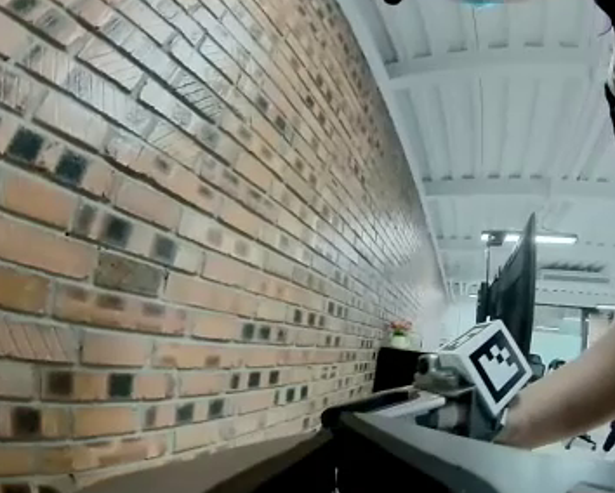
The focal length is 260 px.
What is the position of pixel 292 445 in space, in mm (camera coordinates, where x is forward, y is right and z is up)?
(83, -7, -75)

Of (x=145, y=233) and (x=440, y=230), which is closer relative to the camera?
(x=145, y=233)

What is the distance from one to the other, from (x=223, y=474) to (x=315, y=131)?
932mm

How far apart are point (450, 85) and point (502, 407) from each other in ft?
6.884

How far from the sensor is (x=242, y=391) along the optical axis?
0.578 m

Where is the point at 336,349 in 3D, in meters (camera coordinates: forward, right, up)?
(0.995, 0.112, -0.416)

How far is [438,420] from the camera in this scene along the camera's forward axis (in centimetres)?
17.1

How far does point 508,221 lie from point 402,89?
2358 millimetres

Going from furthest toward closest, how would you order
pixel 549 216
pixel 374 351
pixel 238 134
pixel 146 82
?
pixel 549 216 → pixel 374 351 → pixel 238 134 → pixel 146 82

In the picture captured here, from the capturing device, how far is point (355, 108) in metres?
1.149

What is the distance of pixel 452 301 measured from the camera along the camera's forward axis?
12.372 ft

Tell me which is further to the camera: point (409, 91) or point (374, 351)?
point (409, 91)

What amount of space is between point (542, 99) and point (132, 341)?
8.463ft

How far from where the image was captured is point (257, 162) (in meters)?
0.654

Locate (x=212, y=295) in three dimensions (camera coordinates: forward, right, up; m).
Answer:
(0.536, -0.201, -0.100)

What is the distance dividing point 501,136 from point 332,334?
223.1 cm

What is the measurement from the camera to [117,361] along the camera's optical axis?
14.17 inches

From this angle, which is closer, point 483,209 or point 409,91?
point 409,91

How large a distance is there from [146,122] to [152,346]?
1.280 feet

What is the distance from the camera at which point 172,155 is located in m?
0.466

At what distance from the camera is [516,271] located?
3.247 feet

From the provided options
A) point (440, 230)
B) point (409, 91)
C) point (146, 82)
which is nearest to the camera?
point (146, 82)

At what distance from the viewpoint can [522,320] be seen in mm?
821
